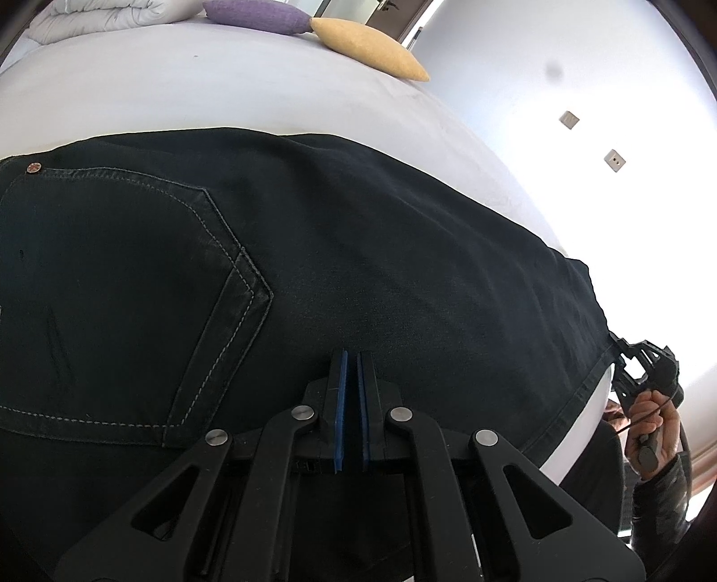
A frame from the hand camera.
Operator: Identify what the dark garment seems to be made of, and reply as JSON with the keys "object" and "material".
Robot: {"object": "dark garment", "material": "denim"}
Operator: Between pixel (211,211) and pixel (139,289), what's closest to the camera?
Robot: pixel (139,289)
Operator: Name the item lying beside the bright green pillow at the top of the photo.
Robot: The pillow isn't green but yellow-orange, and a purple pillow lies beside it.
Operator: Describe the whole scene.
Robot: A dark pair of jeans or similar garment is spread over a white, bed-like surface, with a gripper's two jaws reaching in from the bottom. On the right, a hand holds another gripper-like device at the garment's edge. Purple and yellow-orange pillows and some white bedding are at the top, next to a pale wall with two small square fixtures.
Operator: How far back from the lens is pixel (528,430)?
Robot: 0.158 meters
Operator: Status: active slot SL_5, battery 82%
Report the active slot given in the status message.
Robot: The active slot is SL_5.
